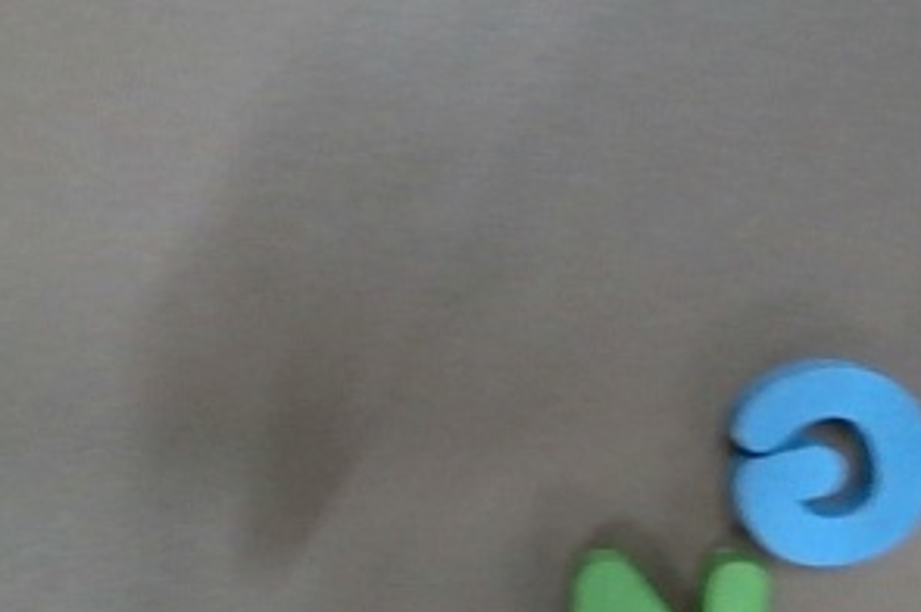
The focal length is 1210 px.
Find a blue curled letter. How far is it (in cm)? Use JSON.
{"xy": [794, 501], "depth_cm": 18.3}
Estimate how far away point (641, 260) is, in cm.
18.6
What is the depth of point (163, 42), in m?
0.18
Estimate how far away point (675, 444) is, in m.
0.19
